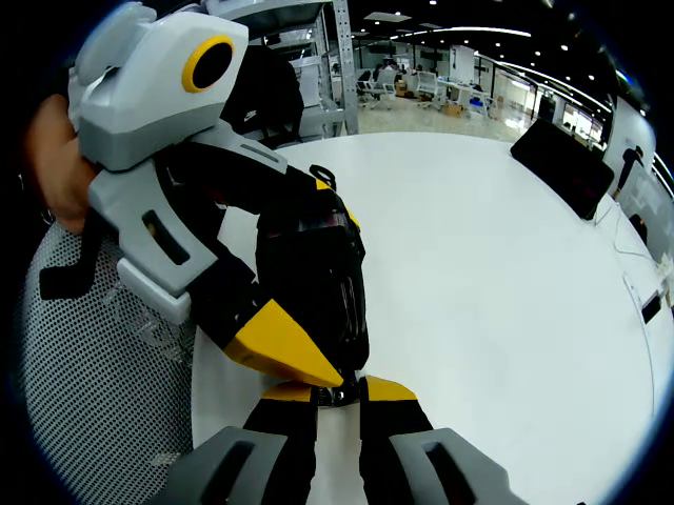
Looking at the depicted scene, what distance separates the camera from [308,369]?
0.263 feet

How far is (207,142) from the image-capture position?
97 mm

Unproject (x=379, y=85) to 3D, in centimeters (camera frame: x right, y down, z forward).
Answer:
(78.0, -352.4, 323.2)

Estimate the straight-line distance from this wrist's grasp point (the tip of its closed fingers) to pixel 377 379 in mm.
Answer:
35

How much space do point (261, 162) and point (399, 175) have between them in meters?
0.194

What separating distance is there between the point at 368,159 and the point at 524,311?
283mm

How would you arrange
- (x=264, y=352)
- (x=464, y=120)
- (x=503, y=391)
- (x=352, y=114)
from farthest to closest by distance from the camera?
(x=464, y=120), (x=352, y=114), (x=503, y=391), (x=264, y=352)

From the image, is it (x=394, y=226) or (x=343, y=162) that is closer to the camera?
(x=394, y=226)

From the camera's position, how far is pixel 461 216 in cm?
20.3

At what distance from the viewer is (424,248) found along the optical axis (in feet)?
0.595

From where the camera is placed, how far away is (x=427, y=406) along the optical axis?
110mm

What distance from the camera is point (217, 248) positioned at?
8.1 cm

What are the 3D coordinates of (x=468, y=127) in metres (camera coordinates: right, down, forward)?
(1.932, -2.088, 2.458)

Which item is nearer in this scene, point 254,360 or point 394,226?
point 254,360

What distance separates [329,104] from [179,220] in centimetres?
108.0

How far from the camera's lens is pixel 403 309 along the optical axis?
0.152 metres

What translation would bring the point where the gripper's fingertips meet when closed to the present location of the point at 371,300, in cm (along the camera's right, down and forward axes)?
(1.9, -3.7, 3.4)

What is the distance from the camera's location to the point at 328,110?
2.668 ft

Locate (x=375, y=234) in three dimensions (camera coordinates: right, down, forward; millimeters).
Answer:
(32, -29, 198)

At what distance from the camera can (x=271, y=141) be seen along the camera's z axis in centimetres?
85.6

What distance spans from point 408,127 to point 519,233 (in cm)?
289.3

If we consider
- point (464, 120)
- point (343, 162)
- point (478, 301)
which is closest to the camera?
point (478, 301)

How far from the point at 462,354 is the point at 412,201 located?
0.162 meters

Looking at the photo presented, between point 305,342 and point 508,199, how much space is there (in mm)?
292

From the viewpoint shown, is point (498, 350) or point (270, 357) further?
point (498, 350)

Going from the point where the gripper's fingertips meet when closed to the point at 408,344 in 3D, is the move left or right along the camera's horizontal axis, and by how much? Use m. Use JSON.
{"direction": "right", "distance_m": 0.041}

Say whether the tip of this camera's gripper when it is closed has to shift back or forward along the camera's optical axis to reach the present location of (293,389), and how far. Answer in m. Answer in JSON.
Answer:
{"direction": "back", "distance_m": 0.037}
